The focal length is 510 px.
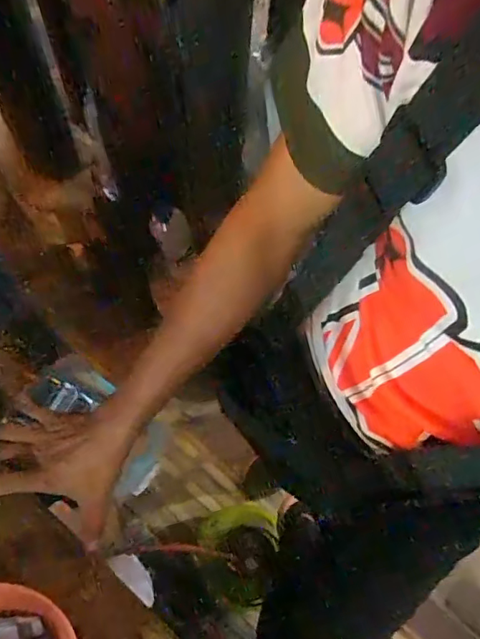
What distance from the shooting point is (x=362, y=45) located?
311 millimetres

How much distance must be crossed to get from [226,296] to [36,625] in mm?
367

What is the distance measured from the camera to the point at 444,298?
12.79 inches

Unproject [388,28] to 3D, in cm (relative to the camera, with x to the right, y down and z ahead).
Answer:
(7.2, -13.9, 28.6)

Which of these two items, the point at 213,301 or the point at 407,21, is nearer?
the point at 407,21

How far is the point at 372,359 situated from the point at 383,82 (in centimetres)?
21.8

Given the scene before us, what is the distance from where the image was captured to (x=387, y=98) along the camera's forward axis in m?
0.314

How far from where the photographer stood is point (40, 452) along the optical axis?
1.616 feet

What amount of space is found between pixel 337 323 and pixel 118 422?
0.765ft

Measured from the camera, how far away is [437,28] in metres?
0.267

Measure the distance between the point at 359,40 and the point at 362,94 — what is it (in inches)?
1.02

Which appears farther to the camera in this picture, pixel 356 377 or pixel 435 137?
pixel 356 377

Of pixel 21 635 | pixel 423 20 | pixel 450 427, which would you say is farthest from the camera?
pixel 21 635

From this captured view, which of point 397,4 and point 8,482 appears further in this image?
point 8,482

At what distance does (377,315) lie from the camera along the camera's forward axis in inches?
17.20

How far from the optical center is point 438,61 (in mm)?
272

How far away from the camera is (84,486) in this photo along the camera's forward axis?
0.500 metres

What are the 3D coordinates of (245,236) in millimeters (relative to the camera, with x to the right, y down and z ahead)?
(3, -67, 459)

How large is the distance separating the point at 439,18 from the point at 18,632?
0.563m

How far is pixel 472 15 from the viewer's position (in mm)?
255

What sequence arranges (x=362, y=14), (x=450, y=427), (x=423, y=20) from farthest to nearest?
1. (x=450, y=427)
2. (x=362, y=14)
3. (x=423, y=20)

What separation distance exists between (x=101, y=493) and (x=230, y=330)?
218 millimetres

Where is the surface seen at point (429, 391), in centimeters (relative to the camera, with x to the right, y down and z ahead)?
(14.8, 6.0, 40.7)
